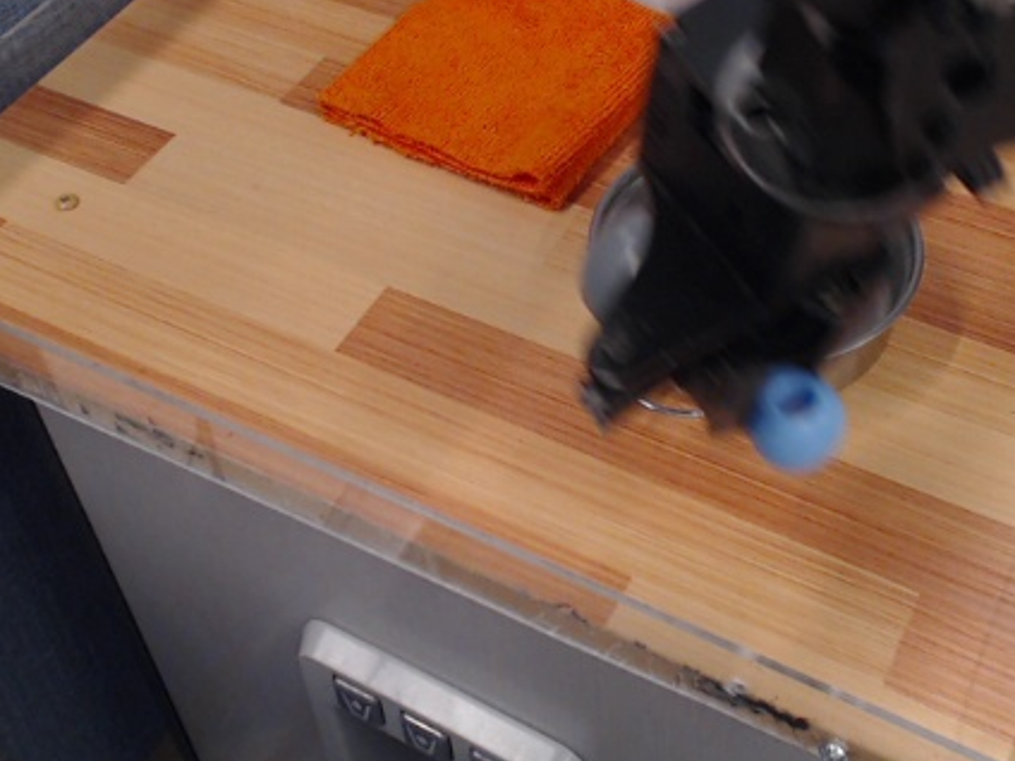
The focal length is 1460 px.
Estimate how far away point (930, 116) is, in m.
0.225
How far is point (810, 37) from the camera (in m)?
0.236
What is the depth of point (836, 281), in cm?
29.9
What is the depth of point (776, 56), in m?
0.252
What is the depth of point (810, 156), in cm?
25.1
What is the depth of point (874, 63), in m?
0.227
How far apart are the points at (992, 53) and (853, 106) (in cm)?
2.5
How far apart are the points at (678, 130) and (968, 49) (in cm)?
8.5
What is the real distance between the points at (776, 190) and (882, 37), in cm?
3.7
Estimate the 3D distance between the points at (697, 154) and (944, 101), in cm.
7.1
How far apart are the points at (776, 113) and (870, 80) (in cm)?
3.6
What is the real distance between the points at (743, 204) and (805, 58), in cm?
4.7
